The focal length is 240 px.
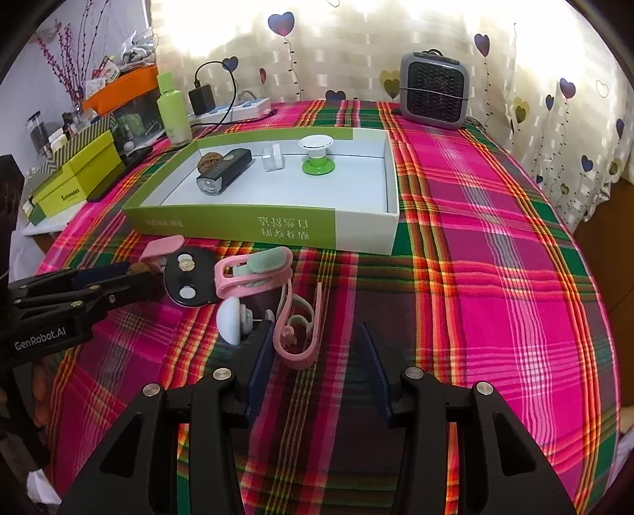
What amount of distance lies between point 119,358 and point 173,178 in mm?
207

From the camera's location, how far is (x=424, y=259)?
0.502 ft

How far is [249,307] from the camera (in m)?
0.141

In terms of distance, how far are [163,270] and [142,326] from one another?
4.5 centimetres

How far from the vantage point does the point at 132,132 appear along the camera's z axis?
44.0cm

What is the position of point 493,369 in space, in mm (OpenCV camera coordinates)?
(100, 58, 100)

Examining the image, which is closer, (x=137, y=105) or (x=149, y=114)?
(x=137, y=105)

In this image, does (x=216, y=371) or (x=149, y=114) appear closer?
(x=216, y=371)

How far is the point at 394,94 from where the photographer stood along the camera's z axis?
44.0 cm

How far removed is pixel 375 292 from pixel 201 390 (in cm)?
10.8

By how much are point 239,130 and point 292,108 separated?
5.47 inches

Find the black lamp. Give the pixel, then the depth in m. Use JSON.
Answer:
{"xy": [224, 170], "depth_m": 0.215}

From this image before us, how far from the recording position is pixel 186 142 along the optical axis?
14.52 inches

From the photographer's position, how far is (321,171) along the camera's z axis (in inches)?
8.83

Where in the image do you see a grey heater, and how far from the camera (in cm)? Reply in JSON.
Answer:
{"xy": [434, 94], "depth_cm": 28.3}

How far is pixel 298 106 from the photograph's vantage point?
433 millimetres

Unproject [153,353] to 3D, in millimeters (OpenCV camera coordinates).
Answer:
(-103, 56, 124)

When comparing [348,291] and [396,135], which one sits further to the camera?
[396,135]

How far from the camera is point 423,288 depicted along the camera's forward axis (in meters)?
0.139
